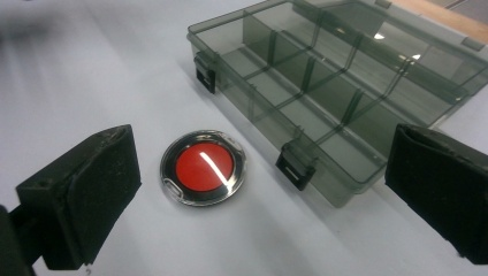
(1) I need the width of the red disc.
Solution: 41 mm
